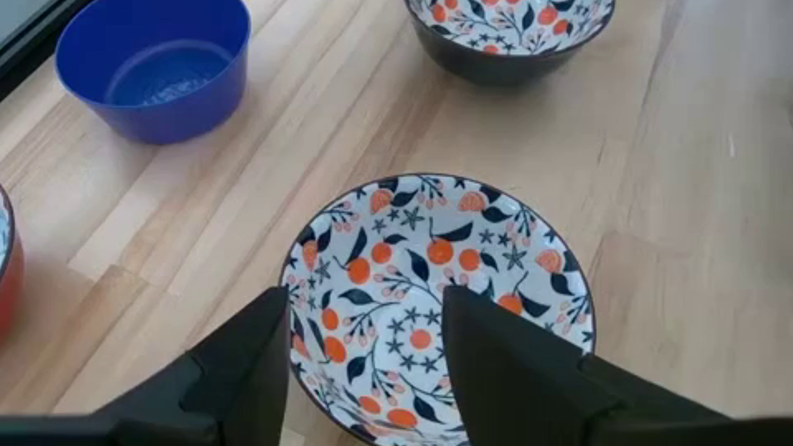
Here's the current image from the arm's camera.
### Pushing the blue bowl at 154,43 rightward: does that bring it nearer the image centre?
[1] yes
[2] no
[1] yes

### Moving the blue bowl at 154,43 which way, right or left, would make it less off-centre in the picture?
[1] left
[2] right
[2] right

